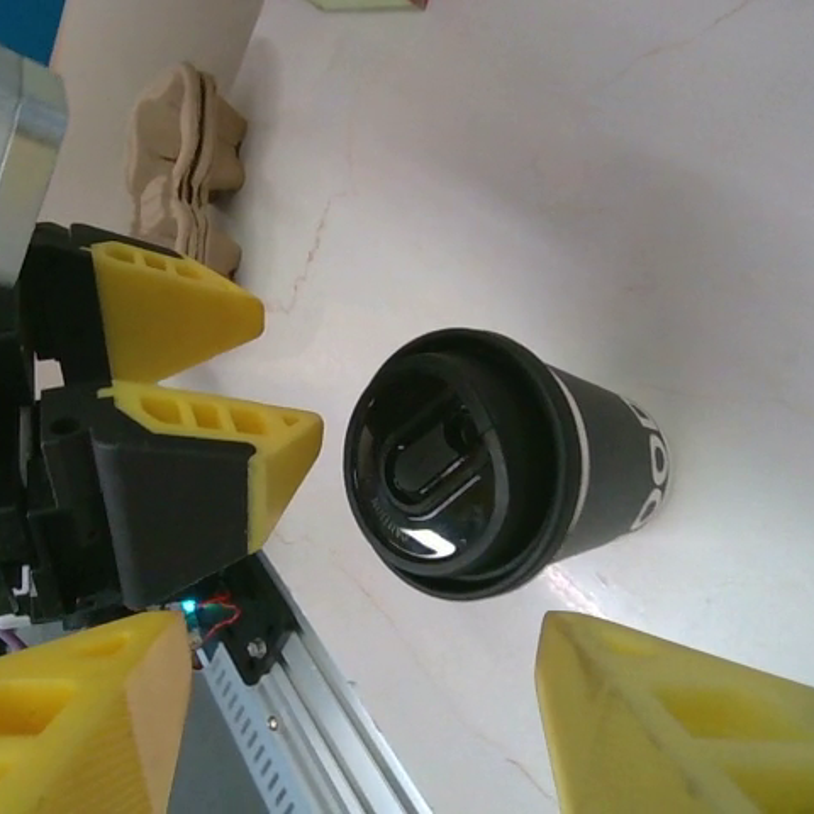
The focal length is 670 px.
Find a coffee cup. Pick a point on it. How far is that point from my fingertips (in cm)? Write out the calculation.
Where the fingertips would meet: at (363, 645), depth ≈ 9.4 cm
Coffee cup: at (494, 467), depth ≈ 19.0 cm
Ahead = object depth - fingertip depth = 19.0 - 9.4 = 9.6 cm
Right of the fingertips ≈ 3.8 cm
Down from the fingertips ≈ -1.6 cm
Straight-line distance = √(ahead² + right² + down²) = √(9.6² + 3.8² + (-1.6)²) = 10.4 cm
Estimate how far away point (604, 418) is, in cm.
22.6
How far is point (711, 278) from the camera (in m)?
0.273
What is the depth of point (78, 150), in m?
0.588
